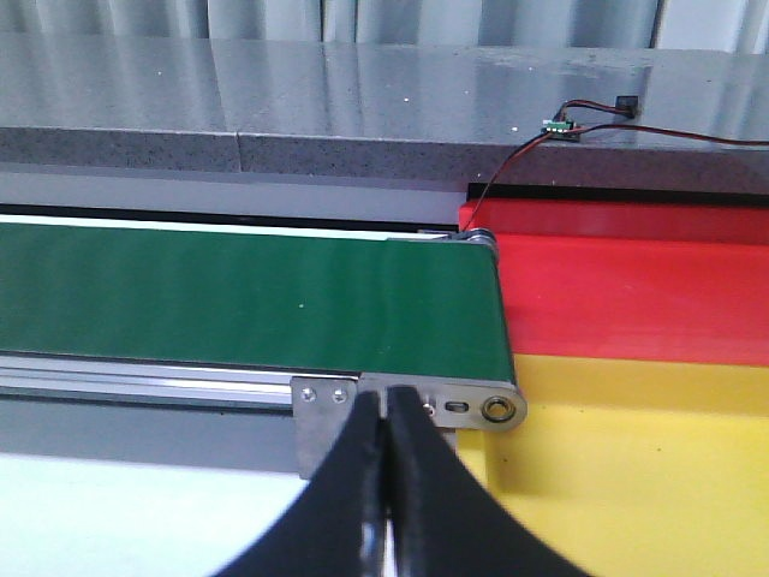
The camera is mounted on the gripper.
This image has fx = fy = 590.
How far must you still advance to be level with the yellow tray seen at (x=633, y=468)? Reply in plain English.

Around 170 mm to go.

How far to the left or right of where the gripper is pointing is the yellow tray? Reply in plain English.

About 133 mm to the right.

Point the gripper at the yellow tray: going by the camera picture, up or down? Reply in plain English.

It has to go down to point at the yellow tray.

